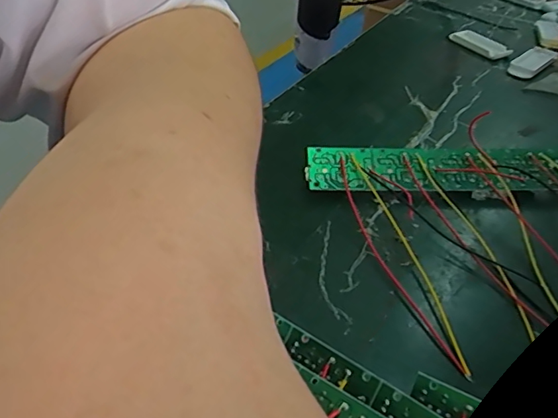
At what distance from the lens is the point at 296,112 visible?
0.34m

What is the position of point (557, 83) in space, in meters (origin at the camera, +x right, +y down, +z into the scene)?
(0.217, -0.098, 0.391)

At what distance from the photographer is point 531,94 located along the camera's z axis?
1.228 feet

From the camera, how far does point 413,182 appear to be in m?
0.27

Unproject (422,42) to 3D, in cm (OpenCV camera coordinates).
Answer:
(13.2, -15.3, 46.5)

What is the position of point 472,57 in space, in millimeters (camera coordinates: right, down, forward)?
(165, -129, 427)

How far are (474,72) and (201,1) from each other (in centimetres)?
23.8

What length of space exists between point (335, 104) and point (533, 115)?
140mm

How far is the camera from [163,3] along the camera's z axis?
258 mm

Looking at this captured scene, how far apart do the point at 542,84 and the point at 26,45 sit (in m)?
0.35

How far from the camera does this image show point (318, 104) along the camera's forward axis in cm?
35.3

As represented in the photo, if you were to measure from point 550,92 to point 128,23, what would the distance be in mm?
305

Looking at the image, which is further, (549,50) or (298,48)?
(298,48)

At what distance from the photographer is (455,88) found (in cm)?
38.1

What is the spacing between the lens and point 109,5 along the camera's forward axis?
0.762 feet

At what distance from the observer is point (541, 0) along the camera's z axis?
53.6cm

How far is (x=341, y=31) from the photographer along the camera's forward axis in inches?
29.30

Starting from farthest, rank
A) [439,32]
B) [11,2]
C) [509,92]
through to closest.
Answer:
[439,32]
[509,92]
[11,2]

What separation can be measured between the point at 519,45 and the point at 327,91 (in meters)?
0.20

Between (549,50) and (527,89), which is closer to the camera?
(527,89)

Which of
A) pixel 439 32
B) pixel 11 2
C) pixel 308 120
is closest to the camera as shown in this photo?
pixel 11 2

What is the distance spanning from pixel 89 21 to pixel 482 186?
0.21 meters
